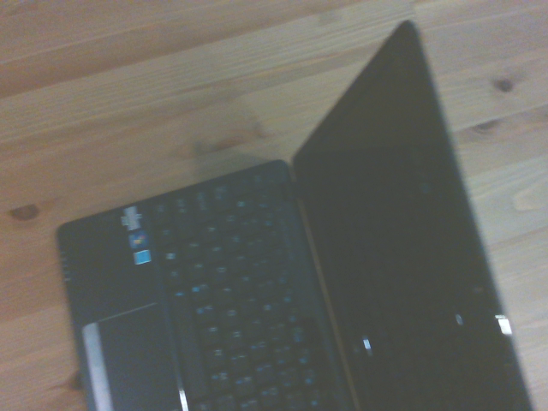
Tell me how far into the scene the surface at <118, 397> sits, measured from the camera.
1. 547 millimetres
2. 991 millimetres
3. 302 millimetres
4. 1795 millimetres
3
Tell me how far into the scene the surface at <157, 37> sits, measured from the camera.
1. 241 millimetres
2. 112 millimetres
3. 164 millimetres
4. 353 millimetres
4
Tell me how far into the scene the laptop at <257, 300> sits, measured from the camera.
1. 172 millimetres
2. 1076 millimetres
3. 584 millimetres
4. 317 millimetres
4
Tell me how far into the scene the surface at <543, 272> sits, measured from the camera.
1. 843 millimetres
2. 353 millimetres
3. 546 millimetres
2
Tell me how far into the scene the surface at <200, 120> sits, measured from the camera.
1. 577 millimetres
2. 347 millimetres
2
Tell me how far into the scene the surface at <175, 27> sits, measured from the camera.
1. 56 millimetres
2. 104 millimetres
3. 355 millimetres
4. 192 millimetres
3
